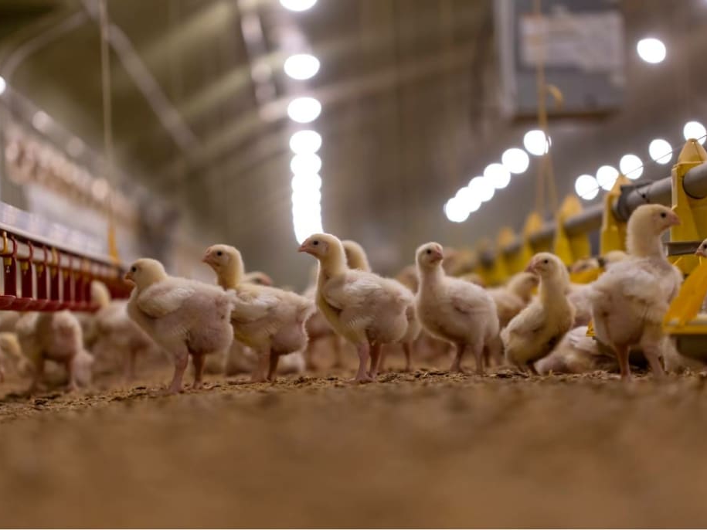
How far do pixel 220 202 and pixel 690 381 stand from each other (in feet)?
63.8

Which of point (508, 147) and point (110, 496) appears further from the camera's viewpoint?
point (508, 147)

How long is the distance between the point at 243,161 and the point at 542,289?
54.1 feet

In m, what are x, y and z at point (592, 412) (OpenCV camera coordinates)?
(0.61, 0.38, 2.36)

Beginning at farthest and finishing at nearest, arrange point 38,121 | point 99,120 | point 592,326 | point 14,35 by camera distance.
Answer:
point 99,120 > point 38,121 > point 14,35 > point 592,326

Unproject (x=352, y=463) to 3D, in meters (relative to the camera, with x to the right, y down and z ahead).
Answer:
(0.00, 0.41, 1.88)

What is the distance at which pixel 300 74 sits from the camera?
1474 centimetres

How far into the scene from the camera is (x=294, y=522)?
5.37 ft

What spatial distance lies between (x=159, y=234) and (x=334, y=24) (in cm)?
770

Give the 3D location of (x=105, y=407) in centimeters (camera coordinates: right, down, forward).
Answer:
(-103, 59, 382)

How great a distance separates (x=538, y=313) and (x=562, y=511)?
3.15 meters

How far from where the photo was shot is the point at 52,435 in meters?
2.54

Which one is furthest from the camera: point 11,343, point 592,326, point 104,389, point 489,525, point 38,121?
point 38,121

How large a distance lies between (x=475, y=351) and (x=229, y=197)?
17.2 m

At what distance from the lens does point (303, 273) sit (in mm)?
11054

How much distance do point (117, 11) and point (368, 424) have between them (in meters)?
10.8

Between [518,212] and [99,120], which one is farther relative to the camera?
[99,120]

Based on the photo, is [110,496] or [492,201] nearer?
[110,496]

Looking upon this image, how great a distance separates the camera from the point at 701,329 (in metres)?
3.33

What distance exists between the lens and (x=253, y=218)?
19.3 meters

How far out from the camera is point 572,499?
65.4 inches

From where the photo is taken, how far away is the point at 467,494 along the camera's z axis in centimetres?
167

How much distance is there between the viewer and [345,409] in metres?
2.67
